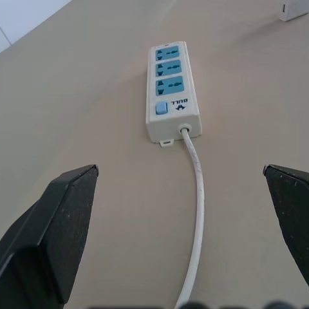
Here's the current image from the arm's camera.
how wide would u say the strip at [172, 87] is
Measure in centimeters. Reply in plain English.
Looks like 5.4 cm.
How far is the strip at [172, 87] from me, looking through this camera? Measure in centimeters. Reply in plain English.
Close to 28.2 cm.
